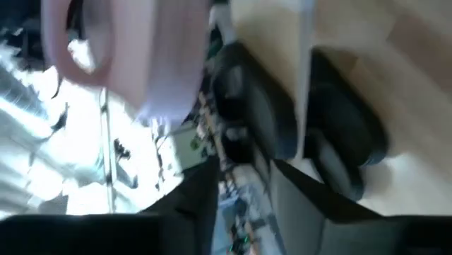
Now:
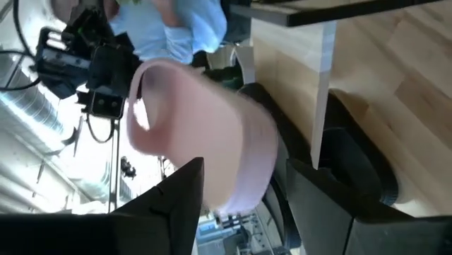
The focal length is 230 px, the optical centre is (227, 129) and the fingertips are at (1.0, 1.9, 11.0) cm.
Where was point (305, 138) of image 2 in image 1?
[288, 93]
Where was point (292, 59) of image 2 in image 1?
[271, 6]
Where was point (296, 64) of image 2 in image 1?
[277, 12]
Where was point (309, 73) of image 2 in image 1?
[289, 18]
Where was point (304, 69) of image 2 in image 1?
[283, 15]
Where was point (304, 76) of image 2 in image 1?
[284, 23]
